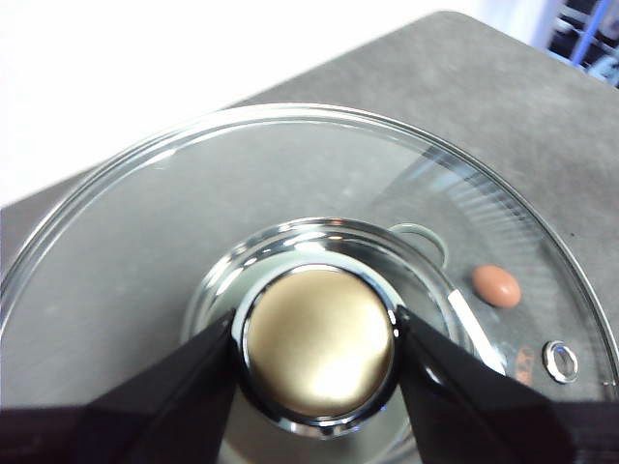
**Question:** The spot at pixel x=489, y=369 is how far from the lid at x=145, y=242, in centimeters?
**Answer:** 51.9 cm.

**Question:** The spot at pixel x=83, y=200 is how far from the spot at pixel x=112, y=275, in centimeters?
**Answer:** 38.2 cm.

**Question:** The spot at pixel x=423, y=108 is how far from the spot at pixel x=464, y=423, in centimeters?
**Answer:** 75.0 cm.

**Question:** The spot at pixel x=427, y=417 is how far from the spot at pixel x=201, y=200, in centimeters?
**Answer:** 53.1 cm.

